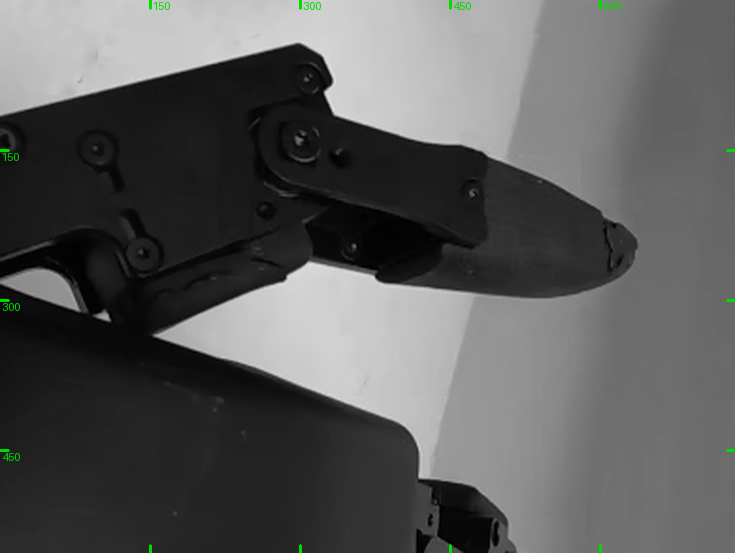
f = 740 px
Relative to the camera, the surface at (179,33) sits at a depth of 28.0 cm.
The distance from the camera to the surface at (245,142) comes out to 9.0 cm.
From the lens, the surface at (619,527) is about 69.4 cm away.
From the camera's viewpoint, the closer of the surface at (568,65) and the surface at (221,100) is the surface at (221,100).
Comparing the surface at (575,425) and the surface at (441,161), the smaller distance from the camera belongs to the surface at (441,161).
